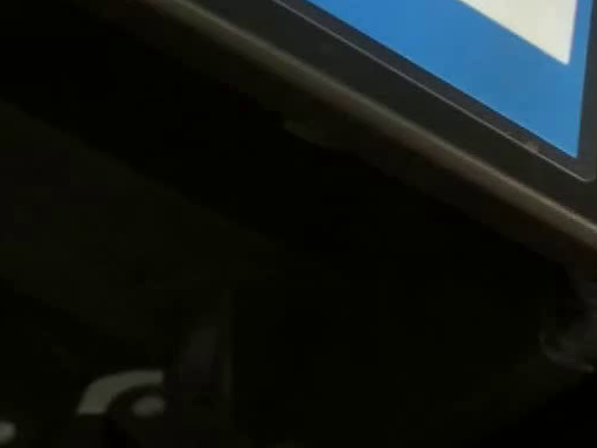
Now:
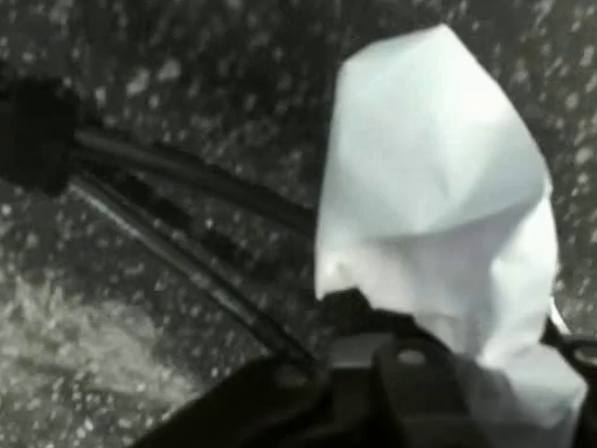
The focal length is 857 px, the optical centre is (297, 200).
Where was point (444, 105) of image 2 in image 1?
out of view
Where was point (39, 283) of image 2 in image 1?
out of view
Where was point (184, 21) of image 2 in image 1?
out of view
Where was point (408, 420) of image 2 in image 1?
on the gripper
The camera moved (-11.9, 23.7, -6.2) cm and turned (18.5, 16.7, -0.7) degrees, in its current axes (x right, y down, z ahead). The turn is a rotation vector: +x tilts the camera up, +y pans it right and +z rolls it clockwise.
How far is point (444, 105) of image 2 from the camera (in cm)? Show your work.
Match in image 1: out of view, so can't triangulate
Estimated depth ≈ 13.1 cm
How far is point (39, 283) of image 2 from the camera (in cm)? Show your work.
Match in image 1: out of view, so can't triangulate
Estimated depth ≈ 18.8 cm
